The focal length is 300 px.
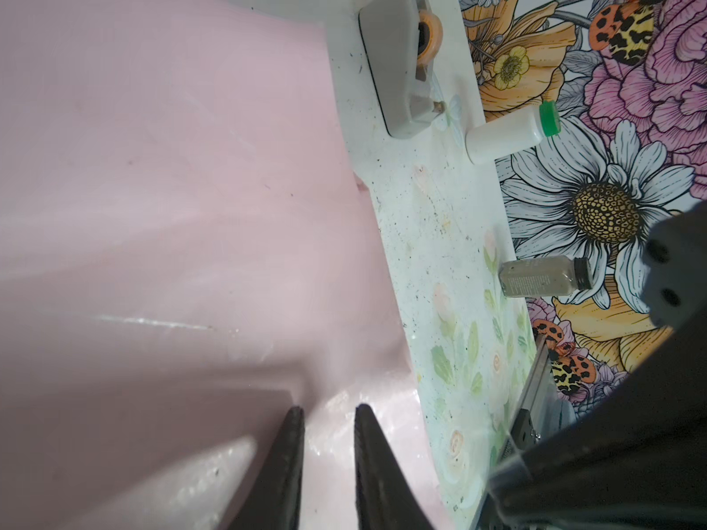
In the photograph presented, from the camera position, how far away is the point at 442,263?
0.351m

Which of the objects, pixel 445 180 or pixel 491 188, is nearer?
pixel 445 180

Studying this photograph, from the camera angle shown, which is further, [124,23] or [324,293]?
[324,293]

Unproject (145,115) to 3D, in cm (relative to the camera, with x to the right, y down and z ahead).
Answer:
(-4.5, -3.0, 6.0)

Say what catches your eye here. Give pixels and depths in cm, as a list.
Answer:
- green cap (549,119): 39.3 cm
- grey tape dispenser (398,69): 27.2 cm
- small grey jar (543,275): 45.1 cm

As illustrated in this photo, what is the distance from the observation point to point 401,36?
0.264 meters

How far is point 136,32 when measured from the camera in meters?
0.059

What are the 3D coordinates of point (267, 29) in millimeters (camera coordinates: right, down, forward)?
(-26, -67, 87)

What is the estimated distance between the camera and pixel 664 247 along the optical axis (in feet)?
0.338

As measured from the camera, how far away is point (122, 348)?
0.059 m

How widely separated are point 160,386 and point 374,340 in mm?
77

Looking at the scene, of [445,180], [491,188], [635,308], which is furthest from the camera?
[635,308]

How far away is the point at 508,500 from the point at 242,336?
0.283 ft

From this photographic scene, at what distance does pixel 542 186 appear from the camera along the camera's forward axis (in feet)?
1.923

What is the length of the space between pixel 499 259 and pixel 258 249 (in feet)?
1.621

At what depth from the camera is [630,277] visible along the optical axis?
548 millimetres

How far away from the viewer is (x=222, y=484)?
77 mm

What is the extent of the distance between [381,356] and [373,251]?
0.040m
